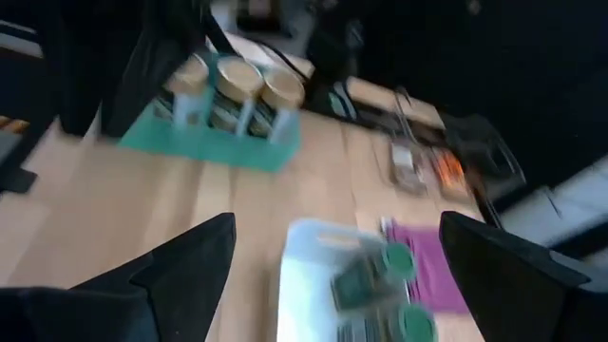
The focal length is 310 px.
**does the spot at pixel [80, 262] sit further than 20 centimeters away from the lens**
Yes

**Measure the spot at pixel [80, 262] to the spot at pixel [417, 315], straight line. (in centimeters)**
Roughly 32.2 centimeters

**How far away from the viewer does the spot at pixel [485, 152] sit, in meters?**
Roughly 0.637 meters

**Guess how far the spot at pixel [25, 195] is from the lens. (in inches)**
Roughly 12.3 inches

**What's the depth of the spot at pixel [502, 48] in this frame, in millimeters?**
Roughly 1175 millimeters

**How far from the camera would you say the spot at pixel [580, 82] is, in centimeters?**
Roughly 122.3 centimeters

